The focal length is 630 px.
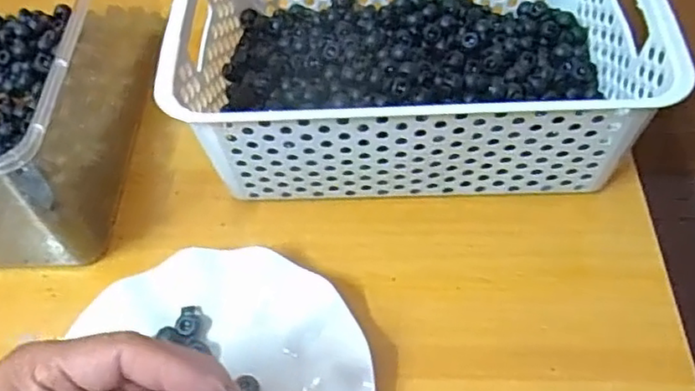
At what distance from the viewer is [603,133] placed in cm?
37.2

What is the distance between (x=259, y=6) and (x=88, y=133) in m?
0.176

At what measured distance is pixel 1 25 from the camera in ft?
1.772

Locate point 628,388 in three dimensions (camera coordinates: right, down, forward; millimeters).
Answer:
(159, 109, 360)

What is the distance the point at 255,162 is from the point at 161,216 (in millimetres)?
97

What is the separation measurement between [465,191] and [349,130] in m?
0.112

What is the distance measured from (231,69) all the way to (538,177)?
0.241 m

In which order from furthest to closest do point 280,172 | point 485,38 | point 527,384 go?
1. point 485,38
2. point 280,172
3. point 527,384

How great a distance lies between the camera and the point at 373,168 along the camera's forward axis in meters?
0.406

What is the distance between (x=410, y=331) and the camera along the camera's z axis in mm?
396

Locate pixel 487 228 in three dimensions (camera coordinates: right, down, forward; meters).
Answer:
(0.095, 0.023, 0.429)

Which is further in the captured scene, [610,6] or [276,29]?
[276,29]

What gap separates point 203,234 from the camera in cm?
44.4

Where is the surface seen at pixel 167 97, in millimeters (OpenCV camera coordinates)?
(-104, -57, 362)

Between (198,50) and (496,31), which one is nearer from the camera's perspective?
(198,50)

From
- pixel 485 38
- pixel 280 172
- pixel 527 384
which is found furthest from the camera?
pixel 485 38

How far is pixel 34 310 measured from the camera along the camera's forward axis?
0.421 meters

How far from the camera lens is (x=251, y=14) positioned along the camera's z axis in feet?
1.690

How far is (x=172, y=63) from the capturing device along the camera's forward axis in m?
0.378

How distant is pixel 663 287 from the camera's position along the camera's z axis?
0.395 meters

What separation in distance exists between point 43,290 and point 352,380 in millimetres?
221

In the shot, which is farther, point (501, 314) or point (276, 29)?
point (276, 29)

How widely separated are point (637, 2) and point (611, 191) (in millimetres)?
127
